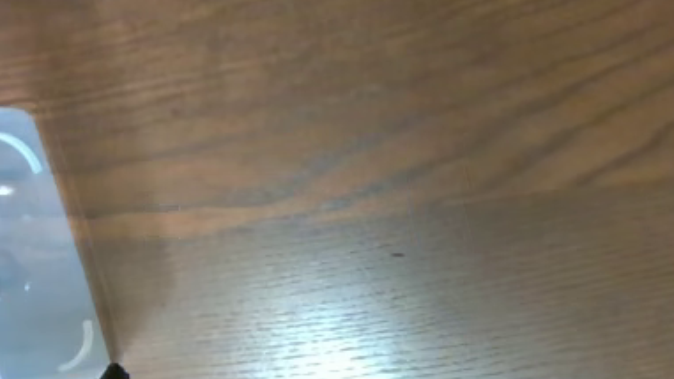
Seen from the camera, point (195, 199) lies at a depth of 32.7 centimeters.
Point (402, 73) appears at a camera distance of 29.0 centimeters.
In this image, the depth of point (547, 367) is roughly 29.6 centimeters.
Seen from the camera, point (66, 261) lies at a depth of 33.8 centimeters.
